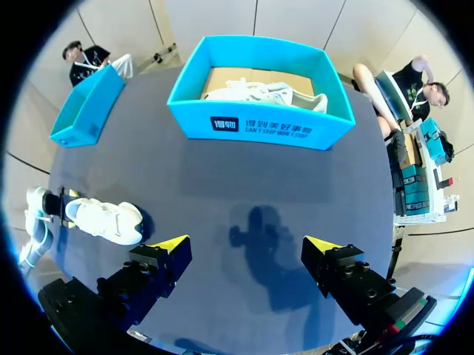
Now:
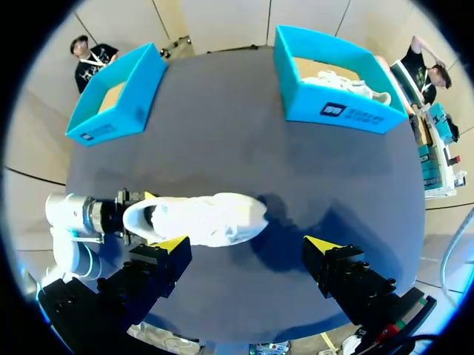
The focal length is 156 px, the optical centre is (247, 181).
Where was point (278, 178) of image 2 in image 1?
[166, 195]
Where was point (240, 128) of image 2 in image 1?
[149, 146]
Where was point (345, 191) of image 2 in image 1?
[239, 219]
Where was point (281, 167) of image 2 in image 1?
[171, 185]
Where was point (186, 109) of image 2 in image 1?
[122, 127]
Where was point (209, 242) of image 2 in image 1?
[104, 236]
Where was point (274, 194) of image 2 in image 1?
[161, 210]
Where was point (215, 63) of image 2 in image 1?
[156, 82]
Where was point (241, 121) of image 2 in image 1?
[152, 140]
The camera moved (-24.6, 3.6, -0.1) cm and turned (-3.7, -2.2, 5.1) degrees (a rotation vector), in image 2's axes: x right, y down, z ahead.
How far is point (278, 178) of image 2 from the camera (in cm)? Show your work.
In image 1: (166, 195)
Lens distortion: too large to triangulate
Depth ≈ 34.7 cm
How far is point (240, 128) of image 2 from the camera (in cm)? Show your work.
In image 1: (149, 146)
Lens distortion: too large to triangulate
Depth ≈ 36.8 cm
